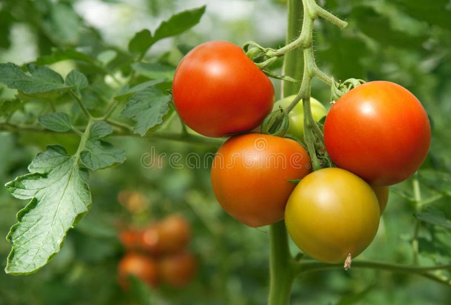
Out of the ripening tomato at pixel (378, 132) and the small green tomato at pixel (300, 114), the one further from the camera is the small green tomato.
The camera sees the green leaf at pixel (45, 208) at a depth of 19.0 in.
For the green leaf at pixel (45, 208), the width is 1.9 in.
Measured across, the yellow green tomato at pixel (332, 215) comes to 2.3 in.
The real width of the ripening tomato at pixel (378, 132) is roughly 2.5 in.
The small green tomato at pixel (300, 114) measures 1.5 in across.
